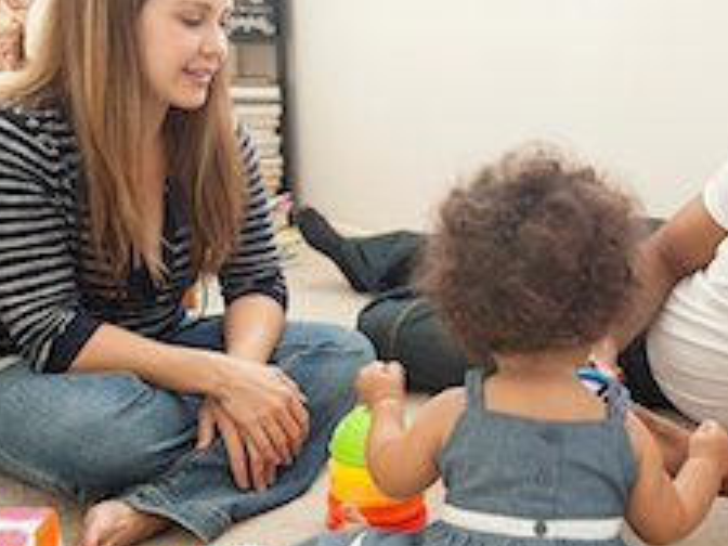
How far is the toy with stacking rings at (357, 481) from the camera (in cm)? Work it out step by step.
Edges: (363, 405), (364, 525)
Actual span ≈ 13.3 cm
Span in the image = √((364 - 363)² + (525 - 405)²) = 120 px
Focal length ≈ 1050 px
Depth = focal length × actual span / span in the image = 1050 × 13.3 / 120 = 116.4 cm
